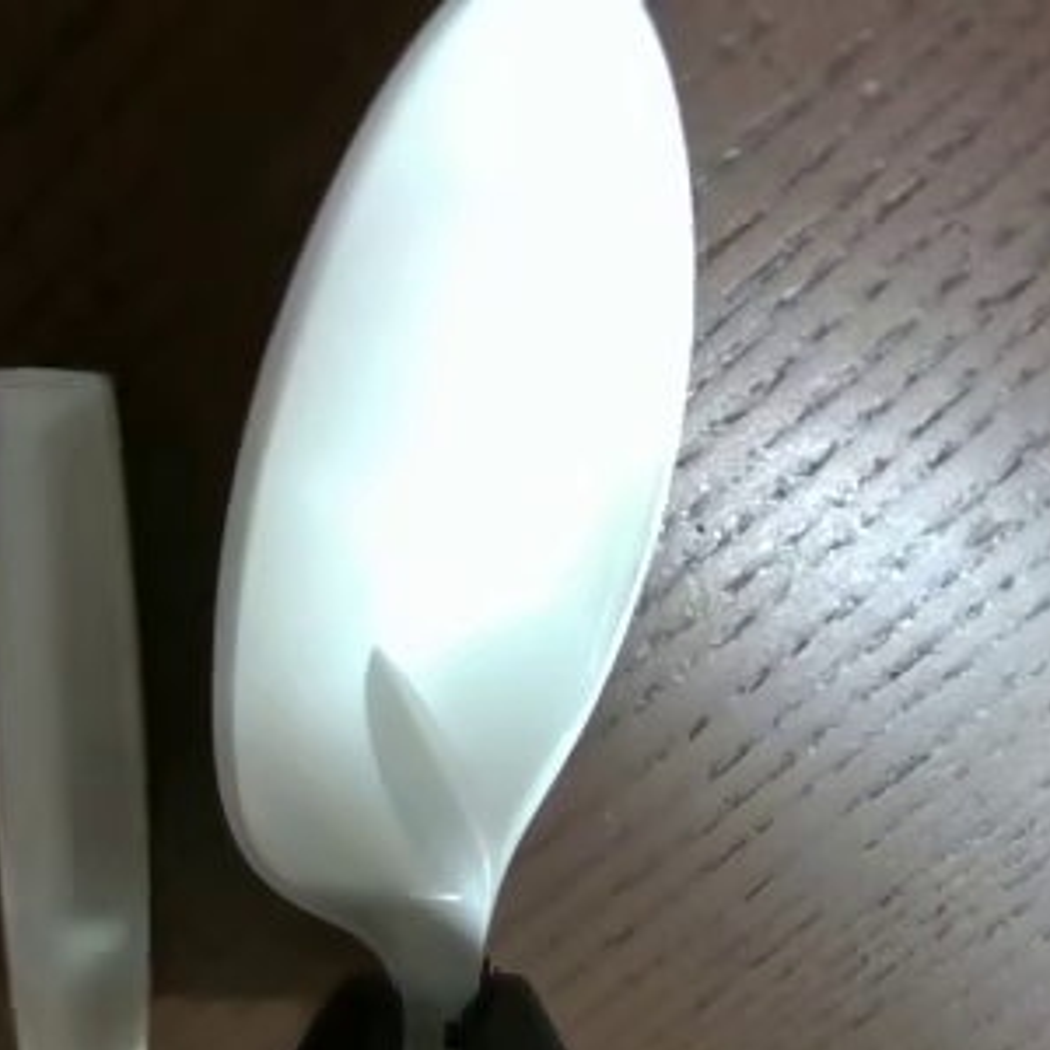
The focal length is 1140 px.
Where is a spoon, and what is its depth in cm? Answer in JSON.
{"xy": [474, 369], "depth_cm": 7.7}
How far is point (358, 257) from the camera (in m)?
0.07
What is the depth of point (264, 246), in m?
0.07
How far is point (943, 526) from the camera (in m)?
0.09
